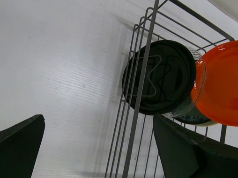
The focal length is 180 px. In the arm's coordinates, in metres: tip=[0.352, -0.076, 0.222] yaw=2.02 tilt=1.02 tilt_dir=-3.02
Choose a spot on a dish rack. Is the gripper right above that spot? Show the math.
Dish rack: at (136, 109)
Where the gripper would land: (48, 111)
Gap right in the image ≈ 0.121 m
Gap up in the image ≈ 0.003 m
Image right, in the arm's axes = (cos(yaw), sin(yaw)) = (cos(2.02), sin(2.02)) = (-0.434, 0.901)
Image up, in the arm's axes = (-sin(yaw), cos(yaw)) = (-0.901, -0.434)
Move = gap right * image right + gap up * image up = 0.121 * (-0.434, 0.901) + 0.003 * (-0.901, -0.434) = (-0.055, 0.108) m
Target = tip + move = (0.352, -0.076) + (-0.055, 0.108) = (0.297, 0.032) m
Distance to move = sqrt((-0.055)^2 + 0.108^2) = 0.121 m
Lined up (within 0.02 m)? 0.121 >= 0.02, so no
